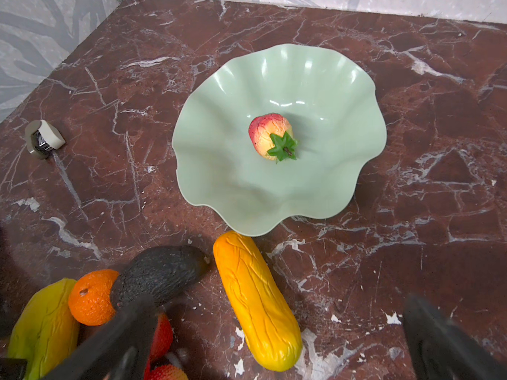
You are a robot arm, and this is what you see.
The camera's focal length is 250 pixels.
Question: Is the gripper to the left or right of the orange fruit at <88, 301> in the image?
Answer: right

Question: Horizontally in the frame, is the fruit bowl at <304, 83> to the right or left of the hand?
Answer: right

Question: To withdraw sideways from the dark avocado, should the gripper move to the left or to the right?
Answer: right

Question: If you use the dark avocado as a reference, is the glossy red plastic strawberry at <269, 129> on the left or the right in the photo?
Answer: right

Question: Is the gripper's fingertip position past the dark avocado after moving 20 cm forward? Reply YES or NO.
Answer: YES

Question: If we drive the gripper forward 20 cm, do the fingertips go past the point where they'd be even with the fruit bowl at <304, 83>? Reply YES or NO.
Answer: NO

